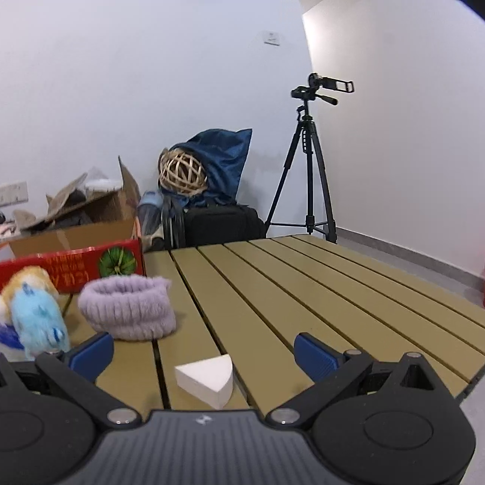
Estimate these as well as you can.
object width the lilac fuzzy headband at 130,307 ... 66 millimeters.
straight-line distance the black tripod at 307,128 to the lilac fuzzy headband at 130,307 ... 969 millimeters.
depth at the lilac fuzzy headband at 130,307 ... 249 millimeters.
